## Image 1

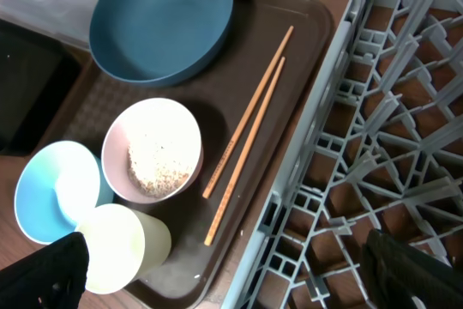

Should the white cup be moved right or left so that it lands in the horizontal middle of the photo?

Right.

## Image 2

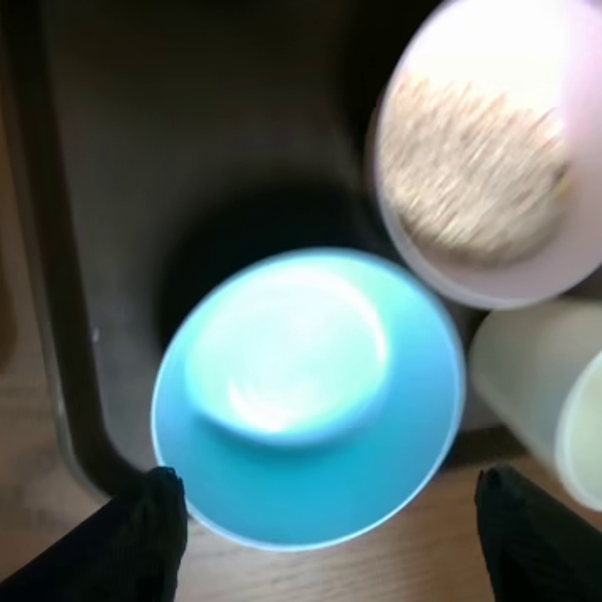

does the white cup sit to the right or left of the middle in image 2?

Right.

